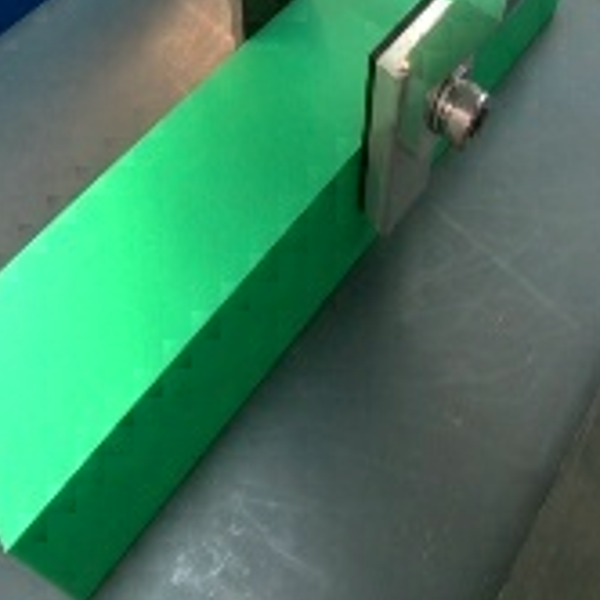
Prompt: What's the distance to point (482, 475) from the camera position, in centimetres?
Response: about 13 centimetres

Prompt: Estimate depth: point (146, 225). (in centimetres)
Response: about 13 centimetres

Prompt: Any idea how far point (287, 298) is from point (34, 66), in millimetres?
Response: about 111 millimetres

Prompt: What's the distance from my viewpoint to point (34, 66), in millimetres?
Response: about 183 millimetres

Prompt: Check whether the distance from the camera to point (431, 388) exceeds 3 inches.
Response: yes

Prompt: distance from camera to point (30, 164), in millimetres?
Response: about 167 millimetres

